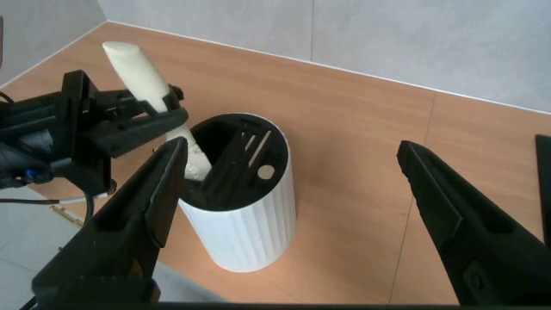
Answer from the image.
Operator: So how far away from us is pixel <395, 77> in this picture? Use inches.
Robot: approximately 26.9 inches
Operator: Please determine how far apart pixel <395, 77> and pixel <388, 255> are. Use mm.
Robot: approximately 431 millimetres
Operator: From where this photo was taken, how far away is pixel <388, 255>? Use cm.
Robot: approximately 45.7 centimetres
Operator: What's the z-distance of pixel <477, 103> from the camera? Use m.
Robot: approximately 0.644 metres
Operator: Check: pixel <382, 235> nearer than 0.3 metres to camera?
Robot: no
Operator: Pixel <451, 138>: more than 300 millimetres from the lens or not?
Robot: yes
